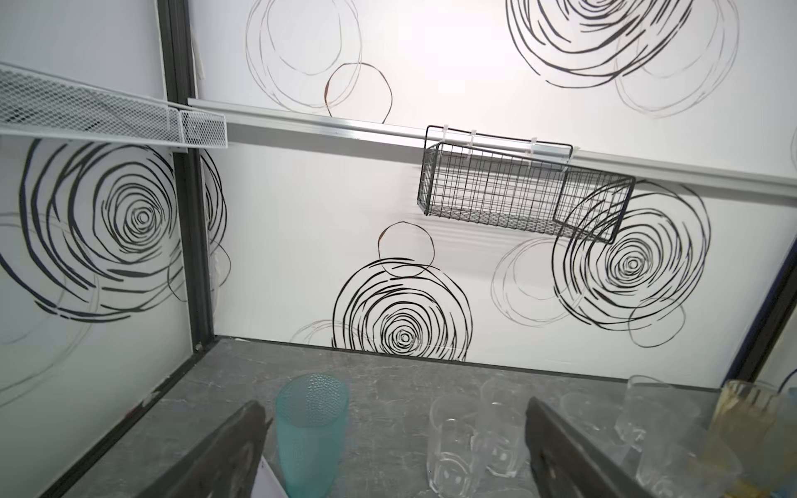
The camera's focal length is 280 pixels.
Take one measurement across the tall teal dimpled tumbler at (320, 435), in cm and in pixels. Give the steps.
Actual size ≈ 7.3 cm
Edges: (277, 435), (344, 435)
Size in the image = 344 − 277 = 67 px
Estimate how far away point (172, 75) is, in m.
0.46
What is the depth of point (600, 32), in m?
0.48
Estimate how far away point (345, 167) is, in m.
0.55
